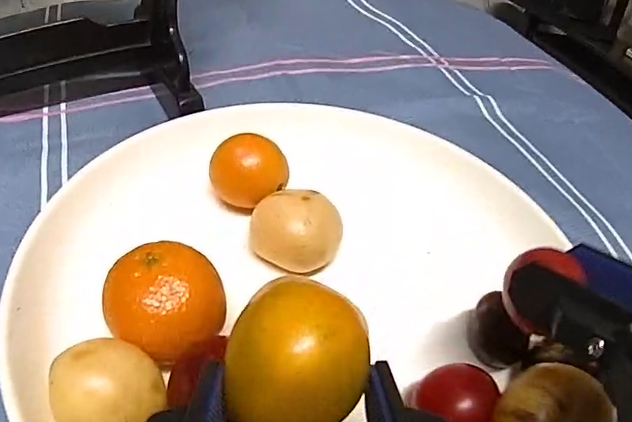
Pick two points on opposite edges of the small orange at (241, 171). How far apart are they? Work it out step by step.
Real span ≈ 3.7 cm
Edges: (215, 190), (278, 147)
Span in pixels = sqrt((278 - 215)^2 + (190 - 147)^2) = 76 px
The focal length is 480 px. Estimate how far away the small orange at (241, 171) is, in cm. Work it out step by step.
Distance from the camera = focal length * real span / span in pixels = 480 * 3.7 / 76 = 23.4 cm
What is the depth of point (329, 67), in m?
0.347
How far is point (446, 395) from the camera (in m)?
0.152
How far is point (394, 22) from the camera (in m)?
0.425
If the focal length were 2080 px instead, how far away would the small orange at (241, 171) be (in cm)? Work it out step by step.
Distance from the camera = focal length * real span / span in pixels = 2080 * 3.7 / 76 = 101.3 cm
